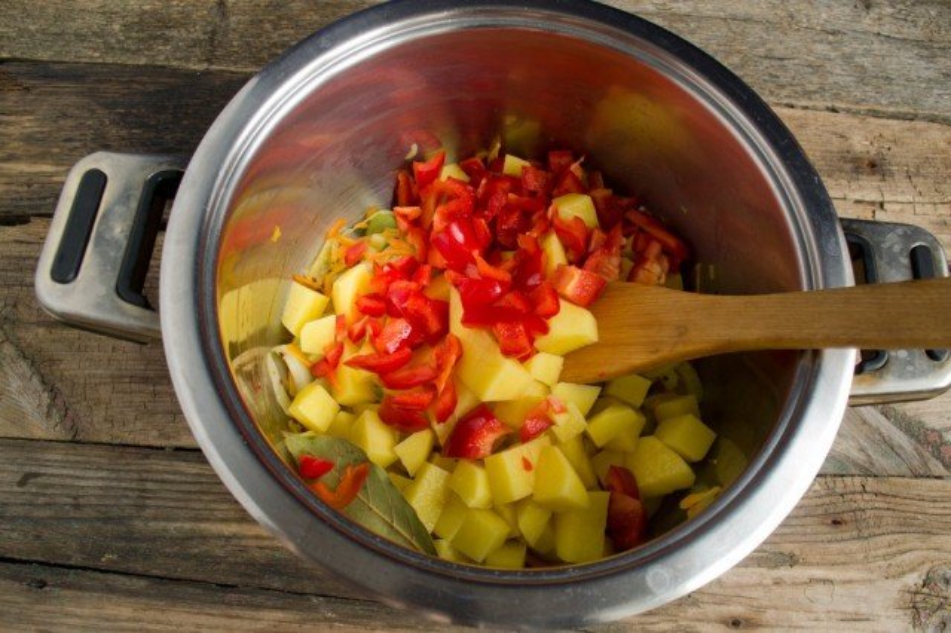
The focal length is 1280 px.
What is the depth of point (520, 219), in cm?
49.0
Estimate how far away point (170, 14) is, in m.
0.56
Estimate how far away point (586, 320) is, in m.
0.46
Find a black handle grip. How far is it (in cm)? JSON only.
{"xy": [144, 235], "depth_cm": 41.9}
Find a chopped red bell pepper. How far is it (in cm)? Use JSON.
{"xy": [474, 434], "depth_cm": 45.0}
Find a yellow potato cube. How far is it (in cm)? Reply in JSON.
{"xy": [583, 531], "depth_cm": 44.3}
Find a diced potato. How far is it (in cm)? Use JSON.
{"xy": [485, 361], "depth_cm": 45.1}
